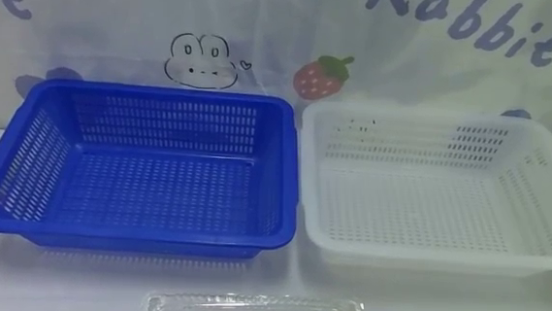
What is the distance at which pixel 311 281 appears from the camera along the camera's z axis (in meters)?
0.544

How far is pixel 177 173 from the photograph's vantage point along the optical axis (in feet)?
2.126

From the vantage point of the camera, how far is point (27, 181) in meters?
0.538

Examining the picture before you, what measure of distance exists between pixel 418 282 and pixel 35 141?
0.525 meters

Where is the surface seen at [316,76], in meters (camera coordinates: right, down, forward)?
(0.051, -0.110, 0.604)

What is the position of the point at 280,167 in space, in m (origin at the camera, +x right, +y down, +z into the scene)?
(0.005, 0.017, 0.554)

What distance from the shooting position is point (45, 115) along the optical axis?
0.592 metres

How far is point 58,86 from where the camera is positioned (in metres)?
0.604

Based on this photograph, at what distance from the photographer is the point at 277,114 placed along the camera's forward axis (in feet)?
2.035

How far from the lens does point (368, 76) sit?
2.037 ft

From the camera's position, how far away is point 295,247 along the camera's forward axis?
1.899 feet

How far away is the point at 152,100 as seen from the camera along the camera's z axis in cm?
63.2

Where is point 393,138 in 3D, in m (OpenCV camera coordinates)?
(0.172, -0.026, 0.681)
